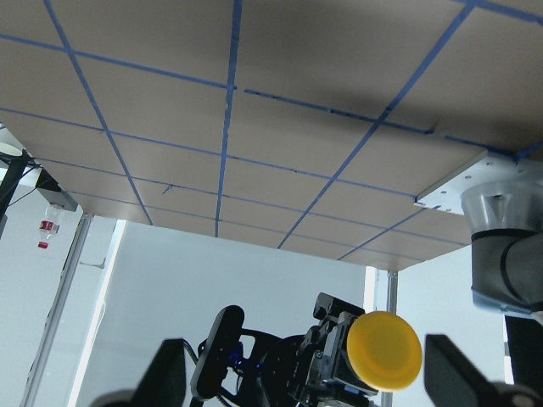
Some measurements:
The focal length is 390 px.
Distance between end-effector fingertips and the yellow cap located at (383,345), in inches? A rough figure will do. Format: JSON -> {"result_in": 4}
